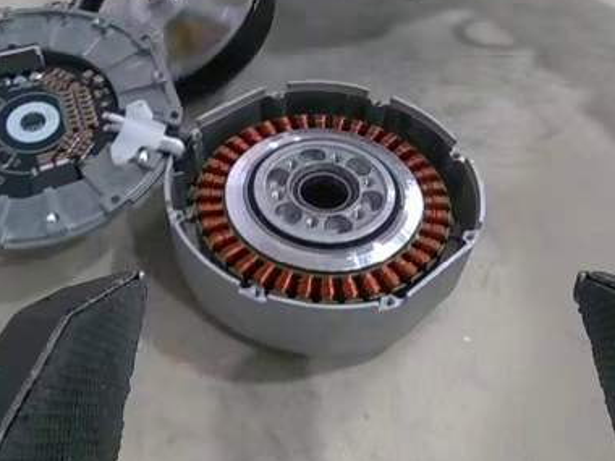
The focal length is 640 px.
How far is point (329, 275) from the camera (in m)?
0.176
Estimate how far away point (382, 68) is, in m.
0.278
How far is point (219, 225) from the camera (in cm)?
18.5
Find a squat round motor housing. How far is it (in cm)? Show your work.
Position in the image: (326, 204)
Edge pixels: (169, 219), (483, 219)
Span in pixels = 483 - 169 = 314 px
Physical span ≈ 9.1 cm
Distance = focal length × physical span / span in pixels = 640 × 9.1 / 314 = 18.5 cm
